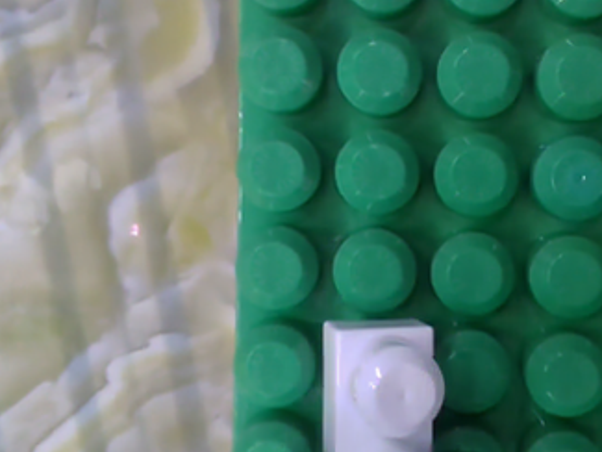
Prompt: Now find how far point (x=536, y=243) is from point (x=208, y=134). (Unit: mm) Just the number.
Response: 137

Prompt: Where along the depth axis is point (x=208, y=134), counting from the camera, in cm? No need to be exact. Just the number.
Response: 33

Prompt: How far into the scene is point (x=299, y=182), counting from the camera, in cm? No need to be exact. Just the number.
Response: 26

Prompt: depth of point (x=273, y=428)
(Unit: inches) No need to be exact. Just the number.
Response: 11

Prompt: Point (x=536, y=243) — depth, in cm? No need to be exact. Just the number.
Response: 26

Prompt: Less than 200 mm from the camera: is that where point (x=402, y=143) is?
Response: nope

